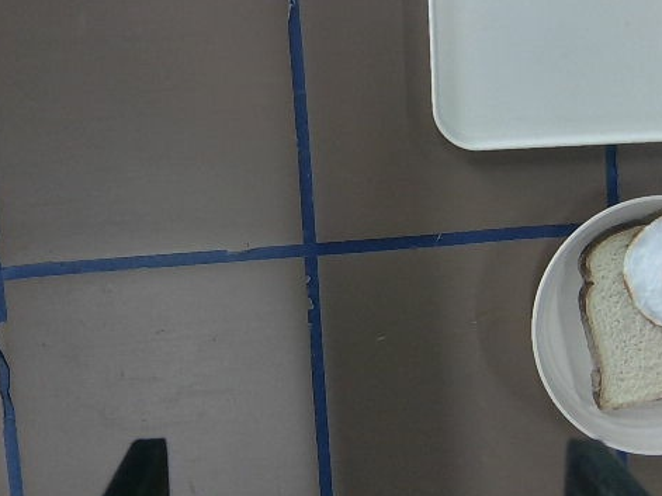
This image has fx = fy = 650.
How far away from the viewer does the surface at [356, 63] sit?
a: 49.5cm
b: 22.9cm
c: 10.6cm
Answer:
a: 49.5cm
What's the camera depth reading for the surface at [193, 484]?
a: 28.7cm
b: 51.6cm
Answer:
b: 51.6cm
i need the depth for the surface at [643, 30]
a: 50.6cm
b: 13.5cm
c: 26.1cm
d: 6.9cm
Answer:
a: 50.6cm
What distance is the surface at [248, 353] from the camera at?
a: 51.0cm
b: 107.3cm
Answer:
a: 51.0cm
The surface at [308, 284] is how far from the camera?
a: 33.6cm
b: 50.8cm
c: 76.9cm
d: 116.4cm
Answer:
b: 50.8cm
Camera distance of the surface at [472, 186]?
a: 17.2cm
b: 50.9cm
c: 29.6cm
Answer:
b: 50.9cm
